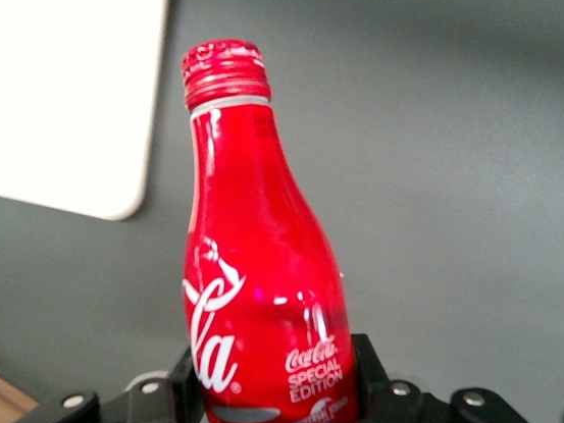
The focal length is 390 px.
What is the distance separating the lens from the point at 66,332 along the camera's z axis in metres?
0.44

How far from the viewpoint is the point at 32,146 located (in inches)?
16.02

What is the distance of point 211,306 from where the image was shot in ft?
0.38

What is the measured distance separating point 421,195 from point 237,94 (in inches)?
11.17

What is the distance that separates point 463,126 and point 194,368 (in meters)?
0.33

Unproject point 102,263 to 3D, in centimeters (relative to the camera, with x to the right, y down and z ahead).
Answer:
(-18.7, 5.4, 41.8)

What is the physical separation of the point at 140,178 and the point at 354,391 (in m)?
0.33

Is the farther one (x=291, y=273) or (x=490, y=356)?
(x=490, y=356)

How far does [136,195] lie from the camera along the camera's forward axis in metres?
0.40

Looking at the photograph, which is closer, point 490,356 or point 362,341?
point 362,341

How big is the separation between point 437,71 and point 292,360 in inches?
12.64

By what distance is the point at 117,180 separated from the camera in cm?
39.9

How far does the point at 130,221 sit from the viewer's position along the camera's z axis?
16.04 inches

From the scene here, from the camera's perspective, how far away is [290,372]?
11.1 cm

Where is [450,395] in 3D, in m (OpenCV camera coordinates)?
(0.172, 0.189, 0.389)

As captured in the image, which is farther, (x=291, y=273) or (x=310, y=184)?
(x=310, y=184)

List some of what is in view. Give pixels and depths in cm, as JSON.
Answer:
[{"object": "tray", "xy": [64, 93], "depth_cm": 39.4}, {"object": "coke bottle", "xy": [258, 297], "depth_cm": 11.3}]

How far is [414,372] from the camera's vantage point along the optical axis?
39.1cm
